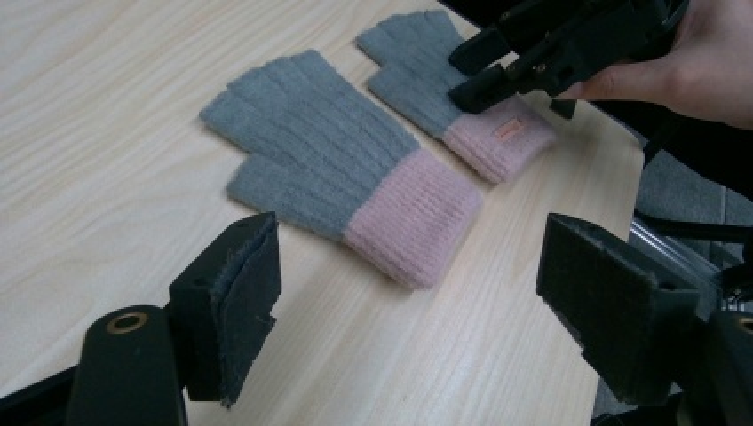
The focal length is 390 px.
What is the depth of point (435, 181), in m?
0.222
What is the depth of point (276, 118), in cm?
22.1
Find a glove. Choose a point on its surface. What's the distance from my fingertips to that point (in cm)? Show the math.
Where the fingertips would meet: at (409, 238), depth ≈ 11.4 cm
Glove: at (338, 171), depth ≈ 21.3 cm
Forward = object depth − fingertip depth = 21.3 − 11.4 = 9.9 cm
Right of the fingertips ≈ -3.1 cm
Down from the fingertips ≈ -3.1 cm
Distance = √(forward² + right² + down²) = √(9.9² + (-3.1)² + (-3.1)²) = 10.8 cm
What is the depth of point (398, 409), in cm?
17.6
